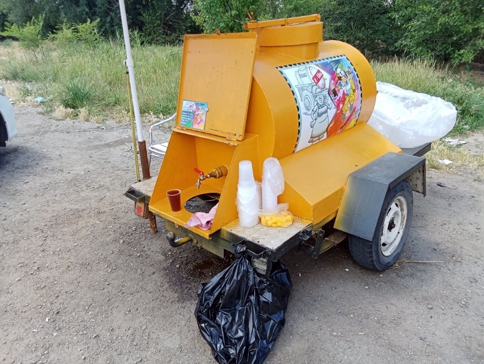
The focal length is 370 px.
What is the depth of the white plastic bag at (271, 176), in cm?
265.8
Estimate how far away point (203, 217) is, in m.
2.69
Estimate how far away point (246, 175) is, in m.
2.60
